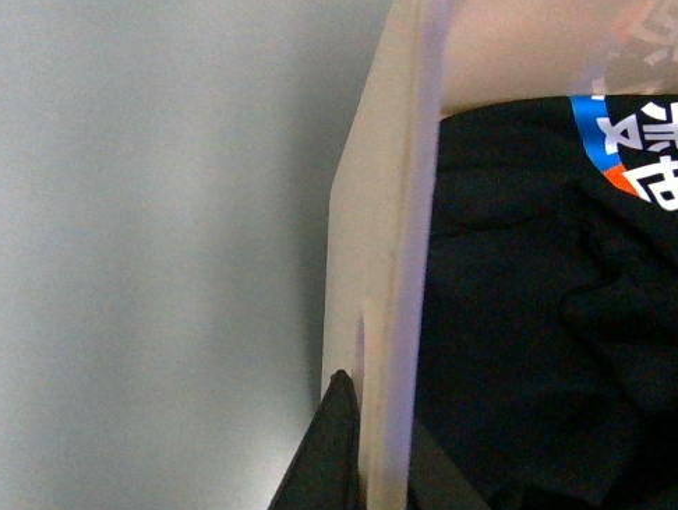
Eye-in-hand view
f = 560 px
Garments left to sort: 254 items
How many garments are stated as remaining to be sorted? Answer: There are 254 items remaining to be sorted.
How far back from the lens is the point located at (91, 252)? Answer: Looks like 12.3 in.
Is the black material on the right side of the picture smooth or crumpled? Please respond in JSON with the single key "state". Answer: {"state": "crumpled"}
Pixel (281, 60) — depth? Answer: 13.3 in from the camera.
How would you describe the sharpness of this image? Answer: The image is somewhat soft and grainy, with little fine detail visible.
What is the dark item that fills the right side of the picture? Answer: Black fabric with a printed design
